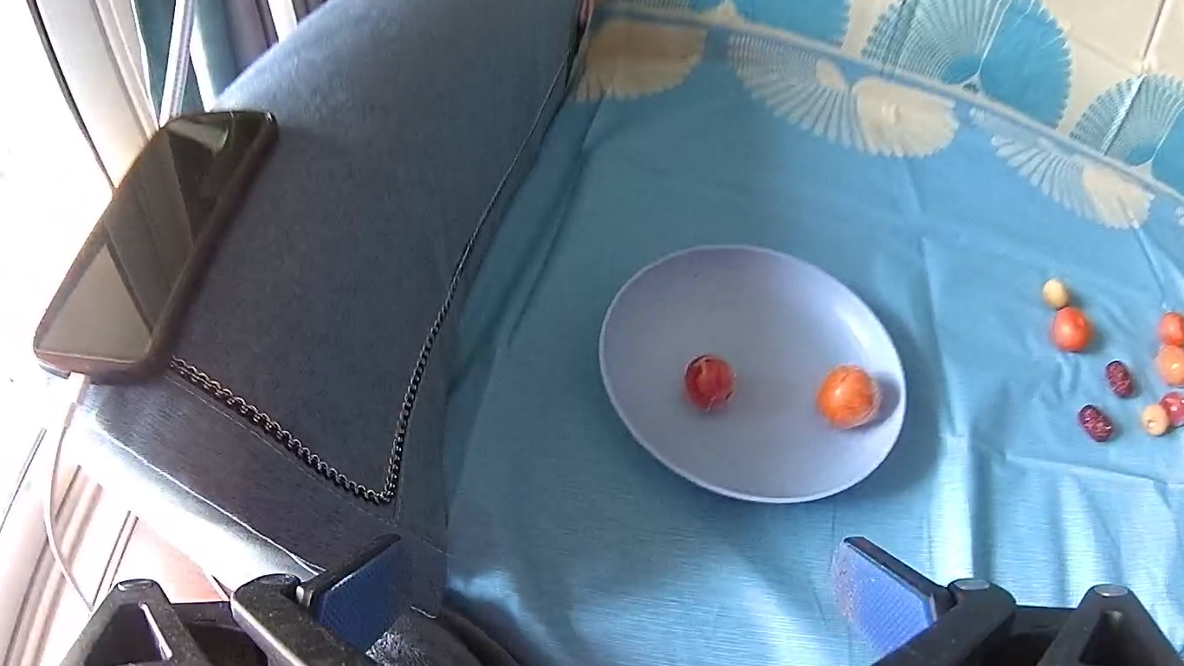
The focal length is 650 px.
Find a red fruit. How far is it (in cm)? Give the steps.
Location: (706, 376)
Edge pixels: (709, 354), (709, 409)
Apparent size = 409 - 354 = 55 px
True size ≈ 3.2 cm
Depth = focal length · true size / apparent size = 650 · 3.2 / 55 = 37.8 cm
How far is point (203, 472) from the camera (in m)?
0.205
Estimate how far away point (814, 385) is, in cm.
40.0
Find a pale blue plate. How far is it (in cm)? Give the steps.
Location: (764, 310)
Edge pixels: (611, 303), (893, 444)
Apparent size = √((893 - 611)² + (444 - 303)²) = 315 px
True size ≈ 19.5 cm
Depth = focal length · true size / apparent size = 650 · 19.5 / 315 = 40.2 cm
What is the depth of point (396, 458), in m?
0.300
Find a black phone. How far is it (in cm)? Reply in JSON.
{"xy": [109, 321], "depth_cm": 19.6}
